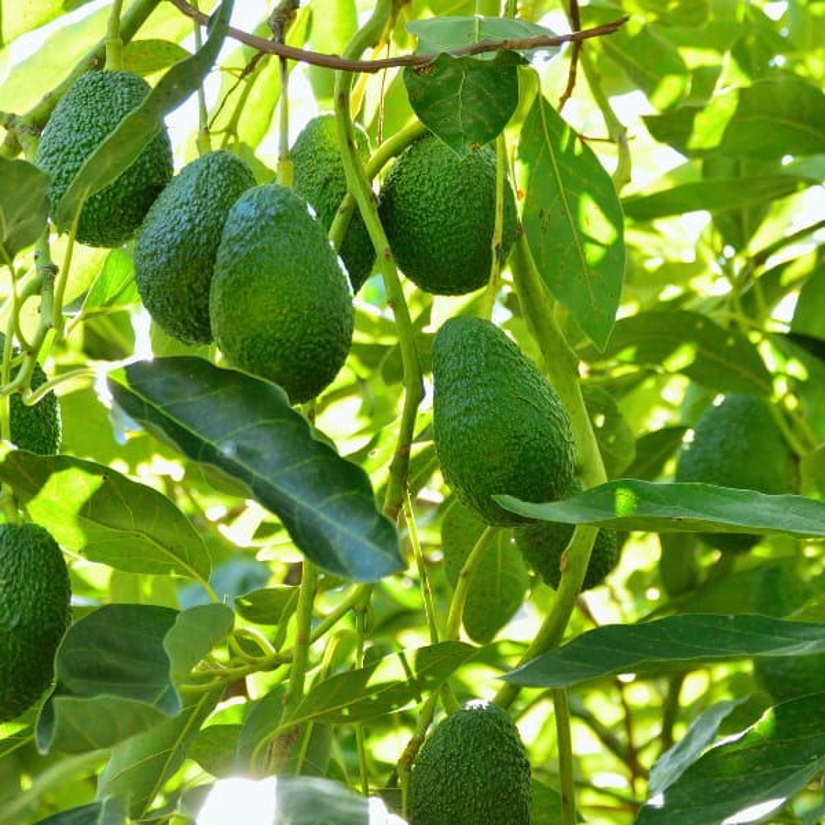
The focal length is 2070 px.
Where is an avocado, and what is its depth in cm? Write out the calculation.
Position in the image: (281, 293)
Edge pixels: (259, 186), (303, 400)
Apparent size = sqrt((303 - 259)^2 + (400 - 186)^2) = 218 px
True size: about 10.4 cm
Depth = focal length * true size / apparent size = 2070 * 10.4 / 218 = 98.8 cm
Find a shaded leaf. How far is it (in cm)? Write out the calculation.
Position in the image: (266, 458)
Edge pixels: (139, 362), (403, 565)
Apparent size = sqrt((403 - 139)^2 + (565 - 362)^2) = 333 px
True size: about 14.8 cm
Depth = focal length * true size / apparent size = 2070 * 14.8 / 333 = 92.0 cm
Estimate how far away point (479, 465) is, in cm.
102.1
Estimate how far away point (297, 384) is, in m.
0.997
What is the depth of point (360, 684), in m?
1.020
